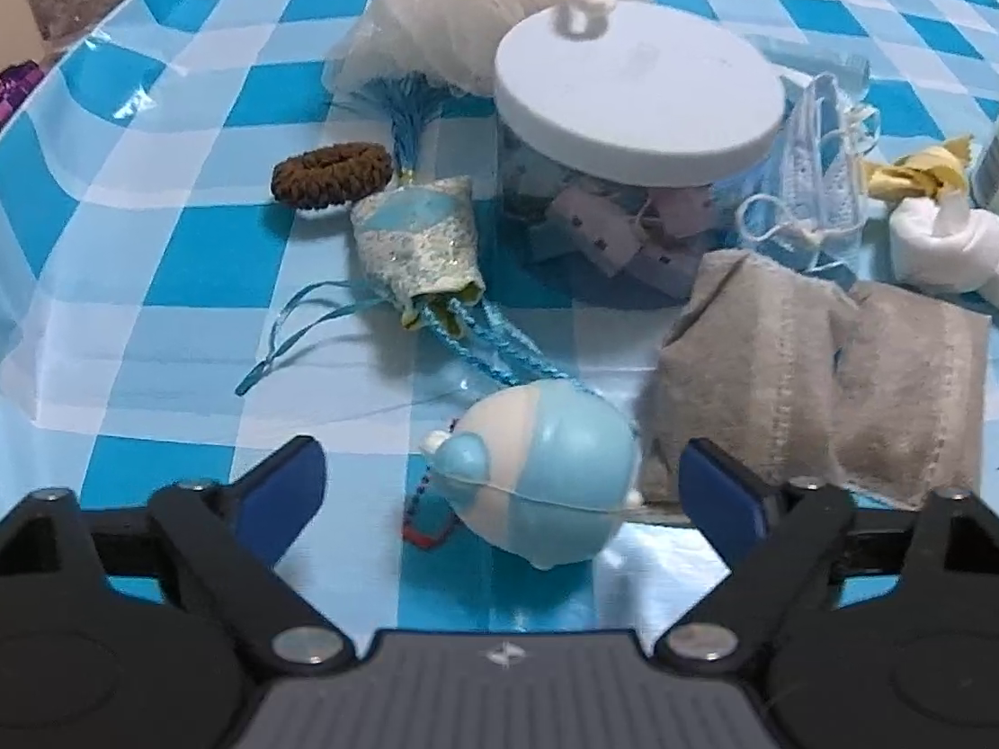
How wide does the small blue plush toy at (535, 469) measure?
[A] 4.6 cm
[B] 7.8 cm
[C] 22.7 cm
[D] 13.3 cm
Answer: A
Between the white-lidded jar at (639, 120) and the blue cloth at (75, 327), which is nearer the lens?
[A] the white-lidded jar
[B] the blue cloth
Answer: A
